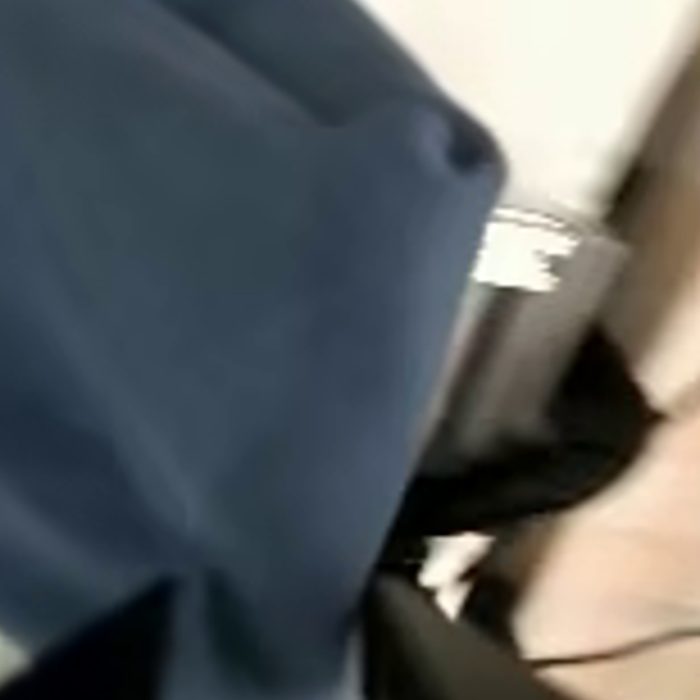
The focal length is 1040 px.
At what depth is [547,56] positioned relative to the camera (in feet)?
1.197

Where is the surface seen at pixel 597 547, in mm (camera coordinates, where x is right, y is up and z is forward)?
(110, -88, 471)

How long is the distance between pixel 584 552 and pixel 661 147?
0.595 ft

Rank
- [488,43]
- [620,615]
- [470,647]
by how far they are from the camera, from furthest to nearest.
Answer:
[620,615] > [488,43] > [470,647]

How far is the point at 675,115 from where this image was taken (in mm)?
387

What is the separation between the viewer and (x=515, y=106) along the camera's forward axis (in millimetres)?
370

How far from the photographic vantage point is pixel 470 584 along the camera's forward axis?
46.2 cm

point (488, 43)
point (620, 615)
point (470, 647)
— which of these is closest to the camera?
point (470, 647)

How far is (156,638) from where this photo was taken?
16.4 cm

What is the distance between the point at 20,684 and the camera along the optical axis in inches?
5.39

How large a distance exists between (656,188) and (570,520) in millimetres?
149

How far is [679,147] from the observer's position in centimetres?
39.3

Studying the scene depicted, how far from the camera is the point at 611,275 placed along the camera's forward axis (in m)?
0.404

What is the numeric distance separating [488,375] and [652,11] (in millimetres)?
138

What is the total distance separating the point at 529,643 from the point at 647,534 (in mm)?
74

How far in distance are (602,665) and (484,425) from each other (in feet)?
0.545

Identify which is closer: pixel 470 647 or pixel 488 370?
pixel 470 647

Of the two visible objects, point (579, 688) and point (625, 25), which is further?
point (579, 688)

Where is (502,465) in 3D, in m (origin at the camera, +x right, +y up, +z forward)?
(0.062, -0.047, 0.429)

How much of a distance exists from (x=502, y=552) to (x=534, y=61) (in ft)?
0.684

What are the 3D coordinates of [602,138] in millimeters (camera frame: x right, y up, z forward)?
(89, 75, 384)

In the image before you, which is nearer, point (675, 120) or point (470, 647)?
point (470, 647)

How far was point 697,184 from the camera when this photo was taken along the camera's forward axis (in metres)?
0.401
